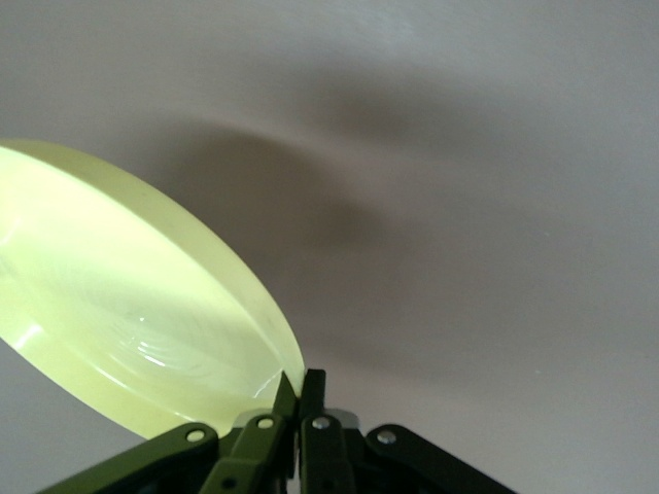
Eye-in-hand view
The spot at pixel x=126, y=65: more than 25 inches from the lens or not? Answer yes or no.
no
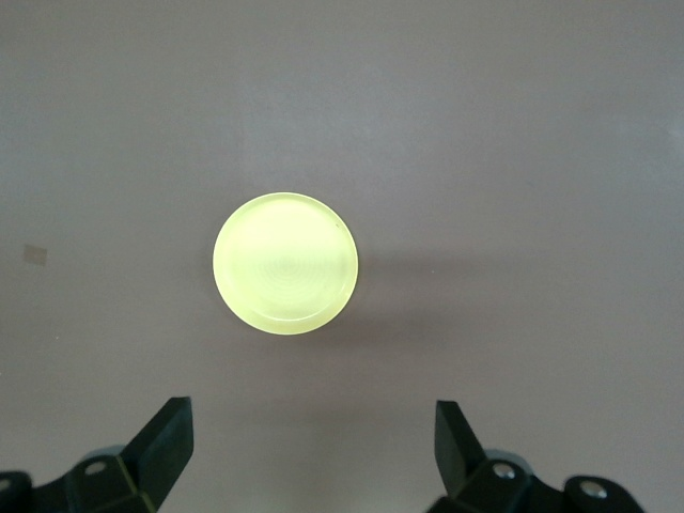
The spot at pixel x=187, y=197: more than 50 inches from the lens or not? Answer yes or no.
no
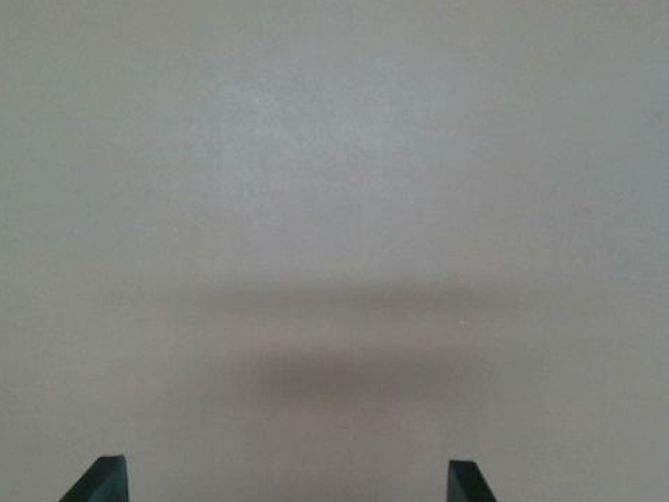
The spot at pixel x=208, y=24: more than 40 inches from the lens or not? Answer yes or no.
no
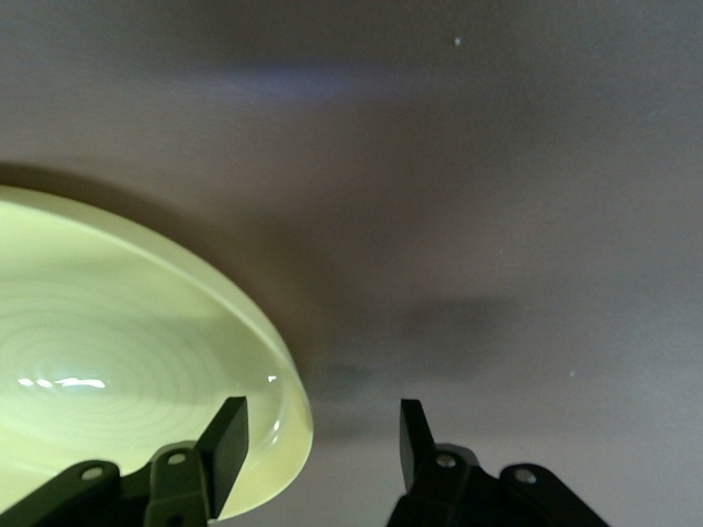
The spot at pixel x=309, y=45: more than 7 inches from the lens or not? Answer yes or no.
no
